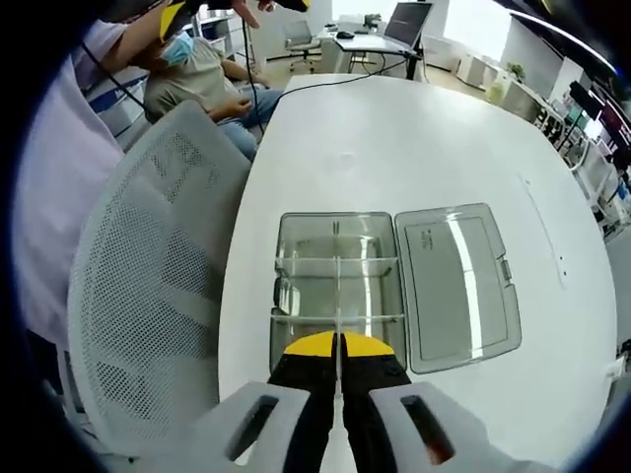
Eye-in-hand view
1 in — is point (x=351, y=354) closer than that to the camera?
no
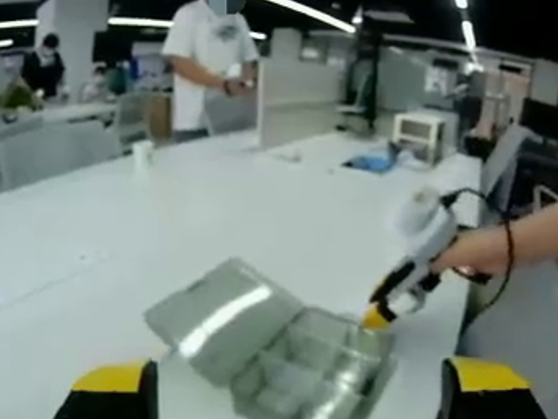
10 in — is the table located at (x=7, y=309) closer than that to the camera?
no
